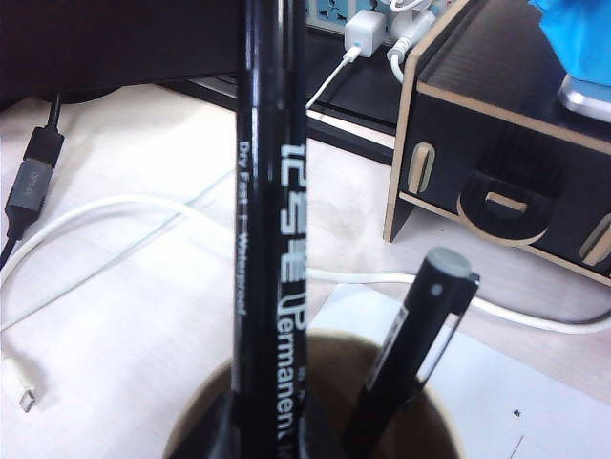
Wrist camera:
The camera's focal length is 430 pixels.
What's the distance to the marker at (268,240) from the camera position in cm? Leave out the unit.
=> 9.1
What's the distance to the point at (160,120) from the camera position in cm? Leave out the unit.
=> 35.6
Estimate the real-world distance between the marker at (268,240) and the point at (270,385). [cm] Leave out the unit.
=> 3.0
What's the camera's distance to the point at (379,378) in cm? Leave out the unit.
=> 11.7
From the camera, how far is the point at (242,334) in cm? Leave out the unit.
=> 9.3
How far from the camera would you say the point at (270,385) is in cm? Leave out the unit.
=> 9.1
